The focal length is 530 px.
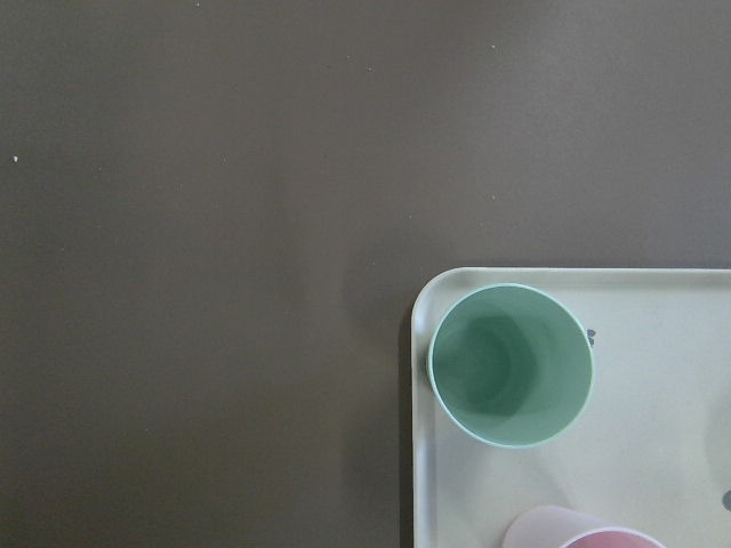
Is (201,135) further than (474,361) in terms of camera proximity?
Yes

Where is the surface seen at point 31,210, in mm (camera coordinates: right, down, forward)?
(-213, -42, 338)

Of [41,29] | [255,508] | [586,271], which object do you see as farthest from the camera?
[41,29]

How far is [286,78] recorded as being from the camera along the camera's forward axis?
358mm

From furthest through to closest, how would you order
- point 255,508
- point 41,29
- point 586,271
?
1. point 41,29
2. point 586,271
3. point 255,508

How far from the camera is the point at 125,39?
14.15 inches

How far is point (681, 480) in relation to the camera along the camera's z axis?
0.32 metres

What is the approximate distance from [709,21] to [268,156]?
0.33m

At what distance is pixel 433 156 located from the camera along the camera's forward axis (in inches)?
13.85

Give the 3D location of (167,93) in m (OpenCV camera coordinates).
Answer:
(-0.132, -0.123, 0.354)

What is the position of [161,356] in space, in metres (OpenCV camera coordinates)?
(-0.125, 0.049, 0.325)

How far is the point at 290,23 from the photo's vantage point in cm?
36.5

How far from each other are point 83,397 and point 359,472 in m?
0.17

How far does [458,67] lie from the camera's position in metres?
0.36

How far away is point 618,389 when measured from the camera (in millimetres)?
330

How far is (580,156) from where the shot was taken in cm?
35.5

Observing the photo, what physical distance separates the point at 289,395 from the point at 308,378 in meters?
0.01

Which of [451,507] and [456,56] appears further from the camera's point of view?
[456,56]

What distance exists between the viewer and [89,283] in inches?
13.05

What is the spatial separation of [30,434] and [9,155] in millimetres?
178

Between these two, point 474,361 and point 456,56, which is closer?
point 474,361

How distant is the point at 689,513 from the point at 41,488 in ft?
1.27

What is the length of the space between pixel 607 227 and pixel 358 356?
0.18 m
